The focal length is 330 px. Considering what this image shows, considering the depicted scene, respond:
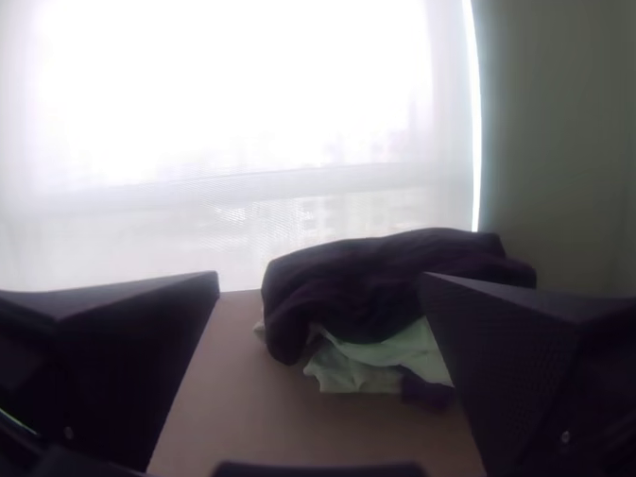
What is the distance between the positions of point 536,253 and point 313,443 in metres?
0.742

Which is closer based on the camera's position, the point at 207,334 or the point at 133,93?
the point at 207,334

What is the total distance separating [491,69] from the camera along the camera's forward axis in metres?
0.659

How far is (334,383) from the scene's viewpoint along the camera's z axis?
32.8 cm

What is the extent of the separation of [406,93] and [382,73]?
7.6 cm

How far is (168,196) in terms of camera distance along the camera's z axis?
67.7 cm

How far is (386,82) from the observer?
0.663 meters

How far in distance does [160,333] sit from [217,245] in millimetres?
682

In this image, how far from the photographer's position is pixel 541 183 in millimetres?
660

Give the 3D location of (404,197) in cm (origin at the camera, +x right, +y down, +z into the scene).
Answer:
(20.8, -9.5, 75.4)

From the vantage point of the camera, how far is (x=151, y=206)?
67.7 centimetres

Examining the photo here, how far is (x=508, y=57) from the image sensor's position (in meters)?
0.619

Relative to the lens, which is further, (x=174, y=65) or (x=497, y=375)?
(x=174, y=65)

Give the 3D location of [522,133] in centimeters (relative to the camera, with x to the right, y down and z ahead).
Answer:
(52.1, -25.1, 67.4)

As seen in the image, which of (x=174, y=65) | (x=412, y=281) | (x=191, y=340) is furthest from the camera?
(x=174, y=65)

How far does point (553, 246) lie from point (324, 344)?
665 millimetres

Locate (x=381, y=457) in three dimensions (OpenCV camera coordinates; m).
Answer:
(0.056, 0.203, 0.244)

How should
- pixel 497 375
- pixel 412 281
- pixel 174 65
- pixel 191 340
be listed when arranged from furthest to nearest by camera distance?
pixel 174 65 → pixel 412 281 → pixel 191 340 → pixel 497 375

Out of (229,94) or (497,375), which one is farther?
(229,94)

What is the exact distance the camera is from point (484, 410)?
0.068m

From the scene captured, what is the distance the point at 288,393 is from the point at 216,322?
0.641ft

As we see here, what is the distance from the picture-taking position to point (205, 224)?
2.326 feet

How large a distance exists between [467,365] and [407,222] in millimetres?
722
